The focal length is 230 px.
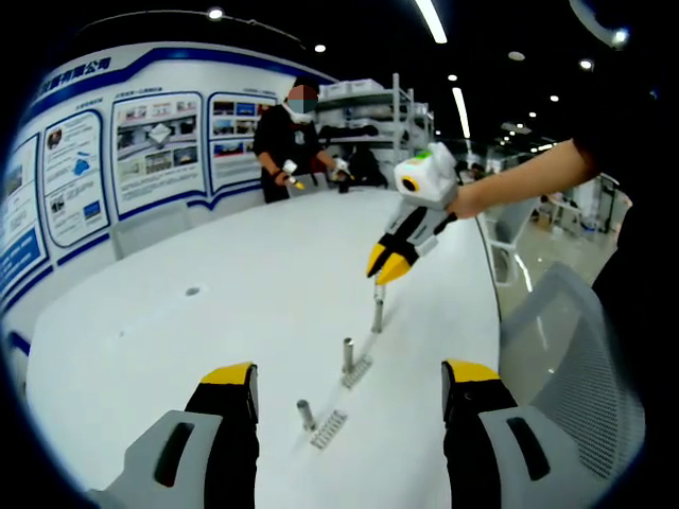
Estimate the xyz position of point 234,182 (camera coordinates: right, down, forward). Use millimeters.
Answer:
(-1191, -837, 2128)

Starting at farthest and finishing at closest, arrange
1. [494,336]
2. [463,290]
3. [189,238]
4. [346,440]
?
1. [189,238]
2. [463,290]
3. [494,336]
4. [346,440]

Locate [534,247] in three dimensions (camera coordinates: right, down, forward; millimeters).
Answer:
(2691, -180, 2364)

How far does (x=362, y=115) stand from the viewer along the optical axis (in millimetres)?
2996

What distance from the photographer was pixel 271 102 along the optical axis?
2137 mm

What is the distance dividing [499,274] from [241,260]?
1204mm

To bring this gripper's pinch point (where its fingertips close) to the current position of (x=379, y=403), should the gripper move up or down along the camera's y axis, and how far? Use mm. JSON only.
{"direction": "down", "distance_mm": 114}

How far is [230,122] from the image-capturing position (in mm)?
1817

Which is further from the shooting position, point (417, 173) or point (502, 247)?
point (502, 247)

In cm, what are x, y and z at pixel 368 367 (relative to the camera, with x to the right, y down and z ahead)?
(3.2, 14.5, 28.0)

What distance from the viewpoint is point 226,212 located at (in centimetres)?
215.0

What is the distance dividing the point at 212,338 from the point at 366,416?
0.879 ft

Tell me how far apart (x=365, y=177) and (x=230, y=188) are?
57.53 inches

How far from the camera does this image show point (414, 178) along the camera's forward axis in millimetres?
260

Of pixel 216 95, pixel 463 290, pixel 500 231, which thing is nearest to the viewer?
pixel 463 290

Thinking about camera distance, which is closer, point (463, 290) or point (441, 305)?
point (441, 305)

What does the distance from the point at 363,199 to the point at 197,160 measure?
5.481ft

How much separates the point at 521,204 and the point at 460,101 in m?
4.46

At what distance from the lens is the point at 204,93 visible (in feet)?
4.62

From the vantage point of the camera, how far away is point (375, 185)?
90.13 inches

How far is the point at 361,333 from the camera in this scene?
0.34 metres

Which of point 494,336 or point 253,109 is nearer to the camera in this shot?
point 494,336

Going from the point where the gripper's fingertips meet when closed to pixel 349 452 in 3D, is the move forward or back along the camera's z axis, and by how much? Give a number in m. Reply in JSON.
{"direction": "forward", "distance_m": 0.056}

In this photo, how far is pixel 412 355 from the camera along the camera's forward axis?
29.5cm

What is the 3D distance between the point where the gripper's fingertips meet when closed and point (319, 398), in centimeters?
16.6

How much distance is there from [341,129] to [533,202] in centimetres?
214.1

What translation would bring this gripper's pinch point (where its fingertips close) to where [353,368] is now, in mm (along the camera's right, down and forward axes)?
(8, 87, 162)
